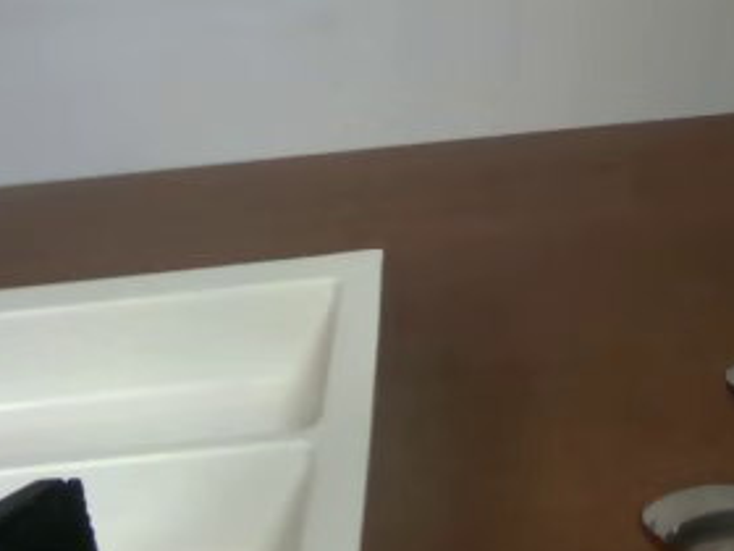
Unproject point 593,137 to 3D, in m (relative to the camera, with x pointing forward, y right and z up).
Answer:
(0.598, 0.165, 0.100)

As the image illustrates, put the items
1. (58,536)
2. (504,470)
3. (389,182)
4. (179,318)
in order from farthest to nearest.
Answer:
(389,182) > (179,318) > (504,470) > (58,536)

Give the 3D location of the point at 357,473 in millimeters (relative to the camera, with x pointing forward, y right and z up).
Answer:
(281, -2, -63)

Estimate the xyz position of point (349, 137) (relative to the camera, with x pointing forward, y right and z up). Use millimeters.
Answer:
(629, -11, 102)

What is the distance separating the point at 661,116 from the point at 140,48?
376mm

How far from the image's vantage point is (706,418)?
34.8 cm

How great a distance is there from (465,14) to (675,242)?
0.23 meters

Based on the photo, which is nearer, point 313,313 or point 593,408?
point 593,408

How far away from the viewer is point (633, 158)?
0.56 meters

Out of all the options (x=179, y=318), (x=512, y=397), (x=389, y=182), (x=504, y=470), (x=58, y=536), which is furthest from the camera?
(x=389, y=182)

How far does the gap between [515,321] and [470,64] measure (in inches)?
9.48

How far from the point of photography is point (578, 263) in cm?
46.1

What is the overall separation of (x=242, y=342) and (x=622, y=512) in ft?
0.61

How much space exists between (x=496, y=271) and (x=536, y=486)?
158mm

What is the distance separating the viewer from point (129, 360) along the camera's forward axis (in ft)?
1.38

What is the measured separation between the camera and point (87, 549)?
0.10 m

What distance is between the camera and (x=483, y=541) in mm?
319

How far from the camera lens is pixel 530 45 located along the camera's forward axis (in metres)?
0.58

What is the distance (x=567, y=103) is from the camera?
60.3 centimetres

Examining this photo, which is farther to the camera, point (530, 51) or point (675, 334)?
point (530, 51)

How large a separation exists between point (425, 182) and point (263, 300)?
21.0cm

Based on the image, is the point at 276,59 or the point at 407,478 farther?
the point at 276,59

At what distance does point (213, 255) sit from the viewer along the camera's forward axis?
0.53m
